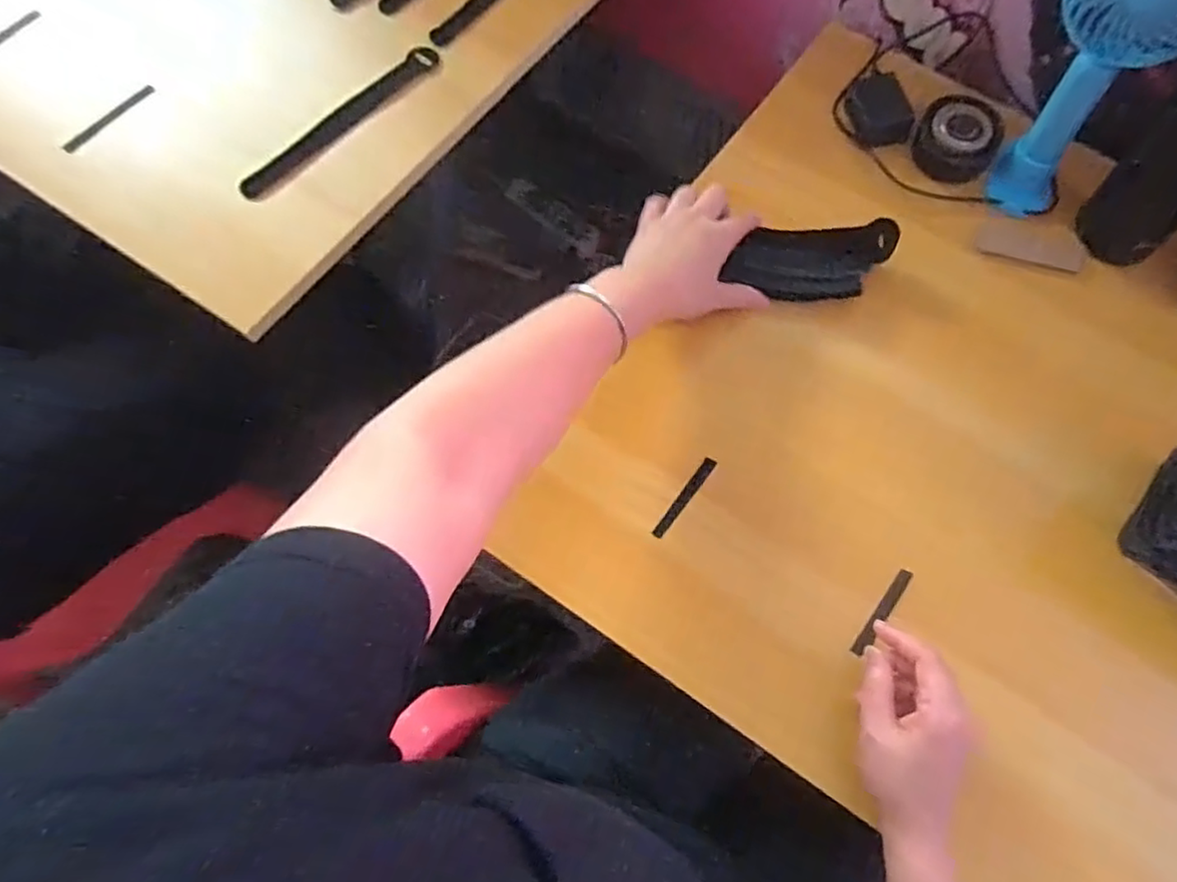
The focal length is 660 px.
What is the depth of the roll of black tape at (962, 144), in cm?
56.3
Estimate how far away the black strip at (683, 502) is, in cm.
47.7
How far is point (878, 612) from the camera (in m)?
0.461
